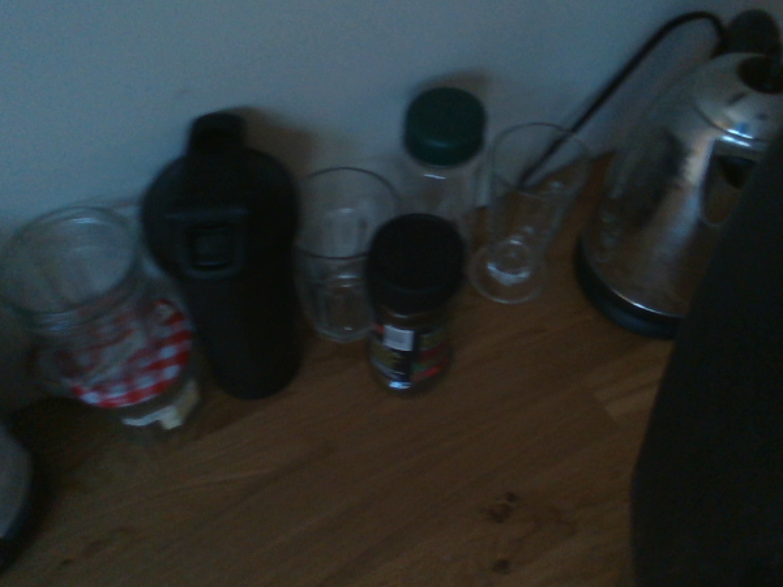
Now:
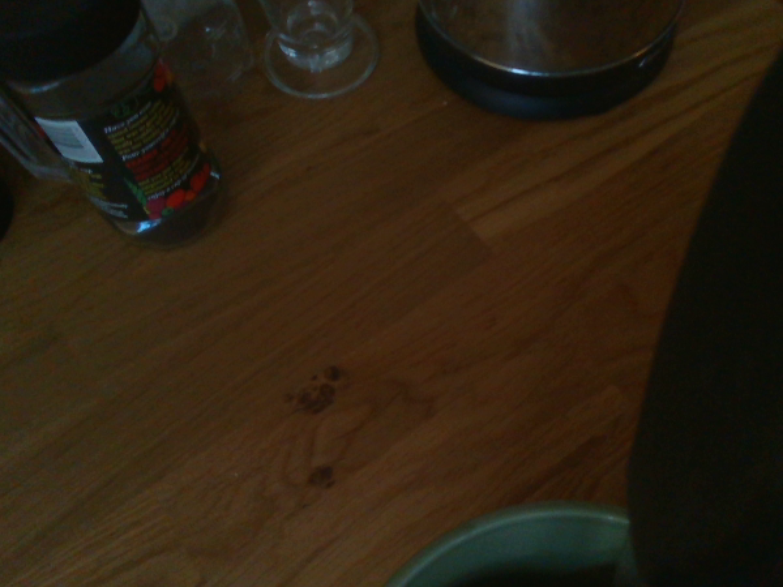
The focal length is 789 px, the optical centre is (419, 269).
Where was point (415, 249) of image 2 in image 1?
[567, 420]
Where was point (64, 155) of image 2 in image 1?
[385, 344]
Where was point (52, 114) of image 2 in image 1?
[400, 326]
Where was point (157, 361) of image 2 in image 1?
[397, 472]
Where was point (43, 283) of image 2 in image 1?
[324, 406]
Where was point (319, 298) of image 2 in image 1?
[502, 444]
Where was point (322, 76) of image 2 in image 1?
[510, 288]
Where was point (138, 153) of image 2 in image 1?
[430, 348]
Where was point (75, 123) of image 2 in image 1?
[411, 332]
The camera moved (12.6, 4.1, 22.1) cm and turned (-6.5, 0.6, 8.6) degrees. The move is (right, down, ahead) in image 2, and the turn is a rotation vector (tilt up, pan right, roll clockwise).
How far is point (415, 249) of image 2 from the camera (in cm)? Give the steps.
In image 1: (567, 420)
Lens distortion: small
Corrected for the turn = (567, 420) rotated by (6.5, -0.6, -8.6) degrees = (570, 306)
Parallax in x = 570 - 415 = 155 px
Pixels from centre = 570 - 419 = 151 px
Depth = (focal length · move right - pixels from centre · move ahead) / parallax = (789 · 12.6 - 151 · 22.1) / 155 = (9941.4 - 3337.1) / 155 = 6604.3 / 155 = 42.6 cm
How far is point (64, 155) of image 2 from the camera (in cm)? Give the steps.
In image 1: (385, 344)
Lens distortion: small
Corrected for the turn = (385, 344) rotated by (6.5, -0.6, -8.6) degrees = (382, 259)
Parallax in x = 382 - 64 = 318 px
Pixels from centre = 382 - 419 = -37 px
Depth = (focal length · move right - pixels from centre · move ahead) / parallax = (789 · 12.6 - (-37) · 22.1) / 318 = (9941.4 - (-817.7)) / 318 = 10759.1 / 318 = 33.8 cm
